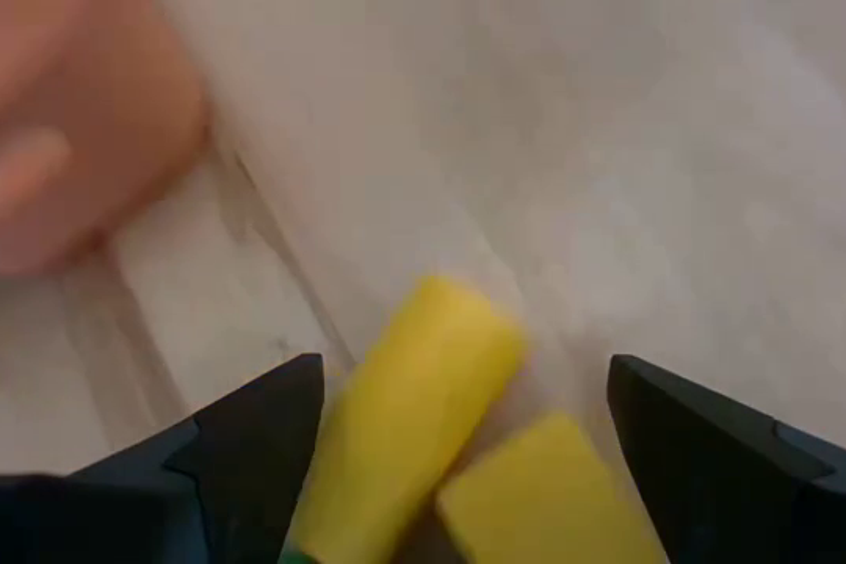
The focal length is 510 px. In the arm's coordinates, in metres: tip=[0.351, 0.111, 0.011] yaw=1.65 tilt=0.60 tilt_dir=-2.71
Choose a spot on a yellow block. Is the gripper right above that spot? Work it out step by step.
Yellow block: at (444, 357)
Where the gripper would land: (469, 370)
Error right in the image ≈ -0.005 m
Error up in the image ≈ 0.002 m
Image right, in the arm's axes = (cos(yaw), sin(yaw)) = (cos(1.65), sin(1.65)) = (-0.079, 0.997)
Image up, in the arm's axes = (-sin(yaw), cos(yaw)) = (-0.997, -0.079)
Move = error right · image right + error up · image up = -0.005 · (-0.079, 0.997) + 0.002 · (-0.997, -0.079) = (-0.002, -0.005) m
Goal = tip + move = (0.351, 0.111) + (-0.002, -0.005) = (0.349, 0.106) m
Distance to move = √((-0.002)² + (-0.005)²) = 0.005 m
Lined up (within 0.02 m)? 0.005 < 0.02, so yes
